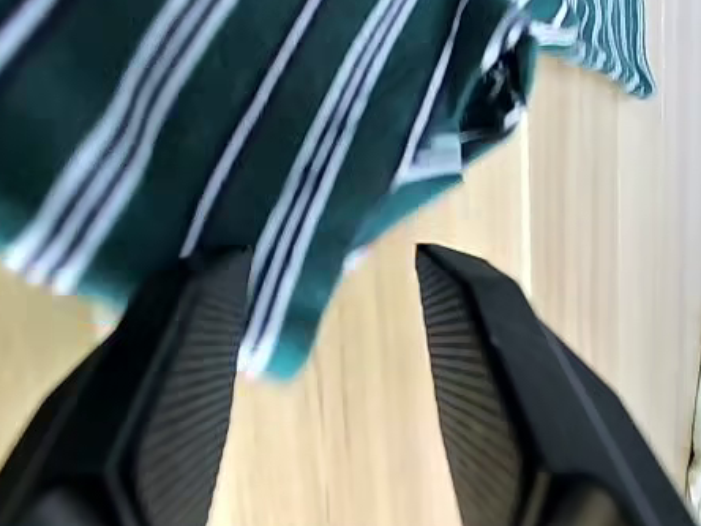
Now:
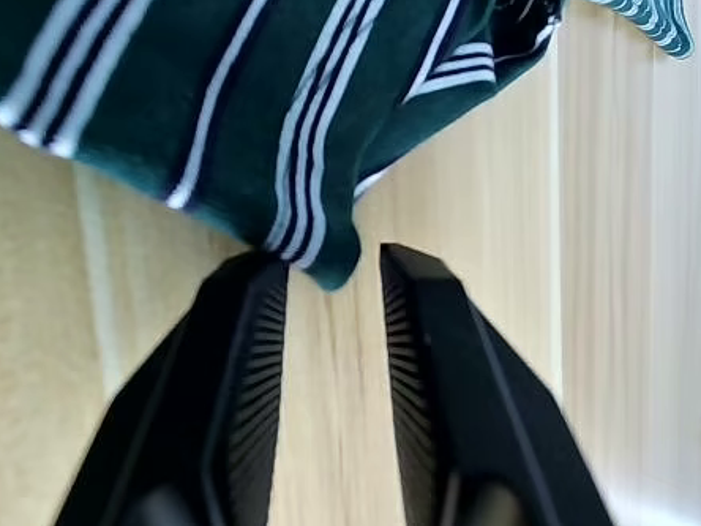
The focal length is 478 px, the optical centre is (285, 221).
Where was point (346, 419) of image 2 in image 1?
[325, 480]
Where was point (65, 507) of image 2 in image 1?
on the gripper
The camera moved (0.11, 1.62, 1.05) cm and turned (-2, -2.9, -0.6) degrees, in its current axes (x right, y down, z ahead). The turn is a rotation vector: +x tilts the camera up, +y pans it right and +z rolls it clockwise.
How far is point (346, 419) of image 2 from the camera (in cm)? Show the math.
Match in image 1: (325, 480)
Lens distortion: small
With the camera's turn undone = (325, 480) rotated by (2, 2.9, 0.6) degrees = (346, 461)
Parallax in y = 461 − 419 = 42 px
Pixels from centre = 461 − 221 = 240 px
Depth = (focal length × move down − pixels from centre × move ahead) ÷ parallax = (478 × 1.62 − 240 × 1.05) ÷ 42 = (774.36 − 252) ÷ 42 = 522.36 ÷ 42 = 12.4 cm
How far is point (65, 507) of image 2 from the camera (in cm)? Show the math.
Match in image 1: it moves with the camera, so can't triangulate
Depth ≈ 5.2 cm
